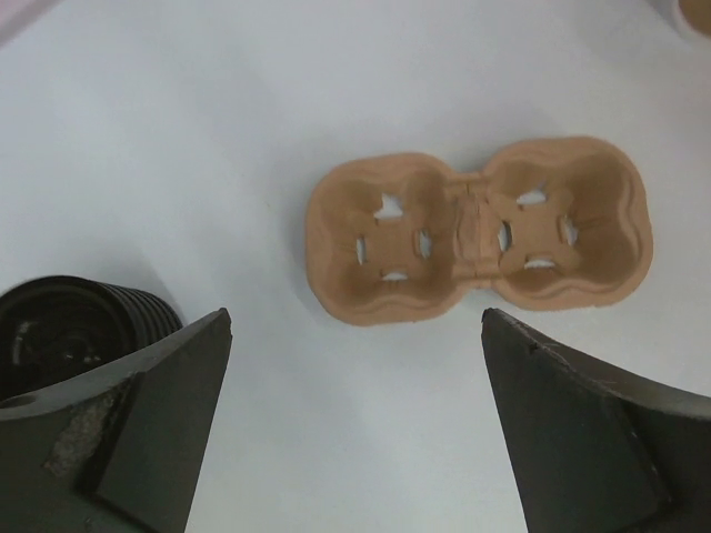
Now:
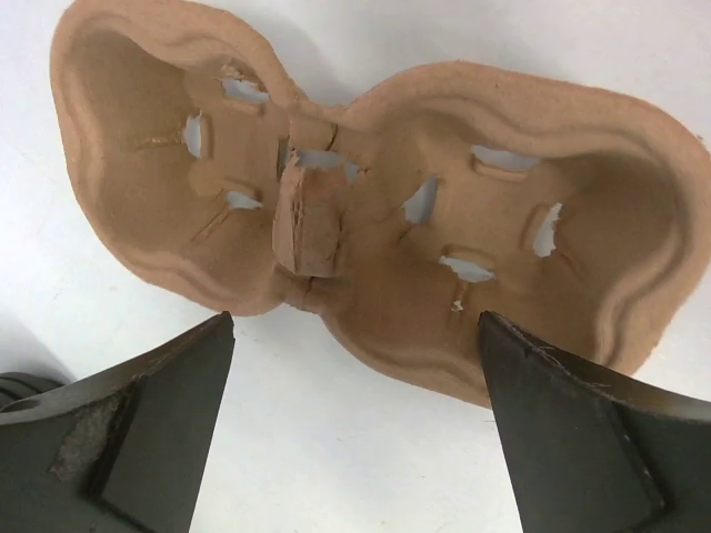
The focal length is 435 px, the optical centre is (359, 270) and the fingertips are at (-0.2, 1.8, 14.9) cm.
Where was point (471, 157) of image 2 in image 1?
[518, 205]
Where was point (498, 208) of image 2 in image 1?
[540, 225]
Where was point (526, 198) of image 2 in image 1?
[551, 215]
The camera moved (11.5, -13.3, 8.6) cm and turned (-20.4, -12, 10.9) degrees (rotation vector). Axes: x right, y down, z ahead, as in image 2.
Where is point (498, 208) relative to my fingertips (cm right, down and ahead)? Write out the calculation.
Match in image 1: (540, 225)
Lens distortion: small
Without the rotation = (540, 225) rotated by (20.4, 12, -10.9) degrees = (662, -18)
Shift in y = -18 - 208 = -226 px
Pixels from centre = -18 - 270 = -288 px
Depth = (focal length * move down - pixels from centre * move ahead) / shift = (435 * (-13.3) - (-288) * 8.6) / (-226) = (-5785.5 - (-2476.8)) / (-226) = -3308.7 / (-226) = 14.6 cm
Right of the camera = (x - centre x) * depth / focal length = (498 - 359) * 14.6 / 435 = 4.7 cm
Down from the camera = (y - centre y) * depth / focal length = (208 - 270) * 14.6 / 435 = -2.1 cm
From the fingertips = (right, down, depth) - fingertips = (4.7, -2.1, 14.6) - (-0.2, 1.8, 14.9) = (4.9, -3.9, -0.3) cm
Between the fingers? no
